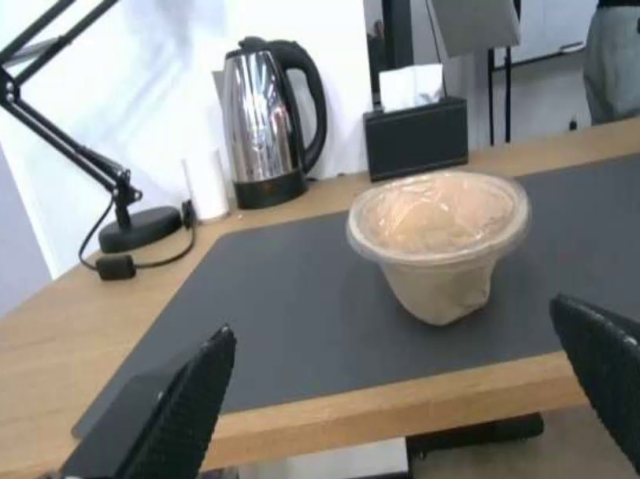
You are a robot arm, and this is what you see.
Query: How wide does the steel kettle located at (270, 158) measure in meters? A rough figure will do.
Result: Approx. 0.20 metres
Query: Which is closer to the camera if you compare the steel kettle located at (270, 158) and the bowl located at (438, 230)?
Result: The bowl
